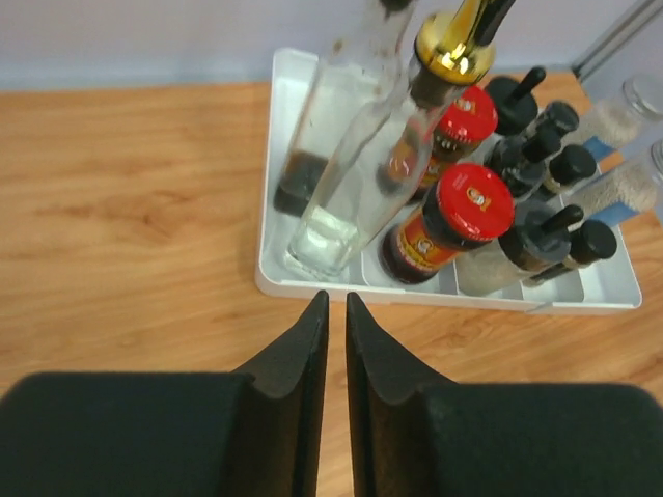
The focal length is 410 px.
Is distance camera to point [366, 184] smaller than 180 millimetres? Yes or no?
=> No
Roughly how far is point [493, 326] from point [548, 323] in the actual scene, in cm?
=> 7.7 centimetres
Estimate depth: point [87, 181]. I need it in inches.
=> 14.7 inches
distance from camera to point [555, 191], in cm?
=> 43.9 centimetres
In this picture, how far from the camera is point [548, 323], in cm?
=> 46.0 centimetres
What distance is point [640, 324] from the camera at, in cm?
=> 49.9 centimetres
